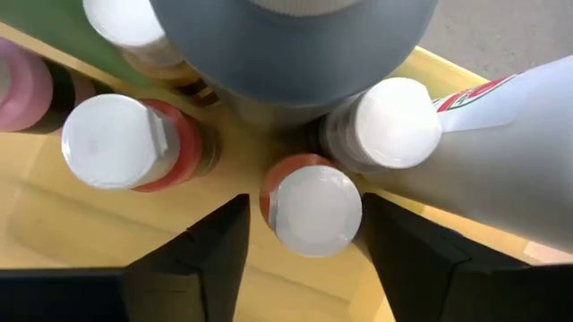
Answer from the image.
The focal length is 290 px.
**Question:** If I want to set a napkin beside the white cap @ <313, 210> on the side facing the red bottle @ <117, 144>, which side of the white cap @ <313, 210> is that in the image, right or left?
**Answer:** left

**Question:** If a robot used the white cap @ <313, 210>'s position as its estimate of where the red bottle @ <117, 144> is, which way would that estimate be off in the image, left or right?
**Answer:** right

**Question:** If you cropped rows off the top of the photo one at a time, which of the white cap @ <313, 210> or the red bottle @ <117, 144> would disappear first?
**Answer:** the red bottle

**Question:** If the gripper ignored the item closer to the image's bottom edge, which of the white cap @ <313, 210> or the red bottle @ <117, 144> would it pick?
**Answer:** the red bottle

